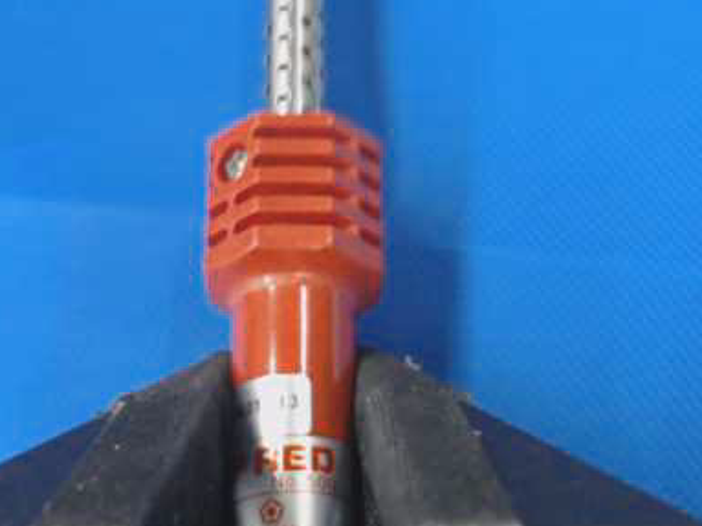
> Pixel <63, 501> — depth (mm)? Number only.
93
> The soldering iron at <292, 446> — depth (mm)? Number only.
145
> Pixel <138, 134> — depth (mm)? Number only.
187
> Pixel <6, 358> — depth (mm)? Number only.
173
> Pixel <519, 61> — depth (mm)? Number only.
186
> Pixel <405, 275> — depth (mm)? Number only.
173
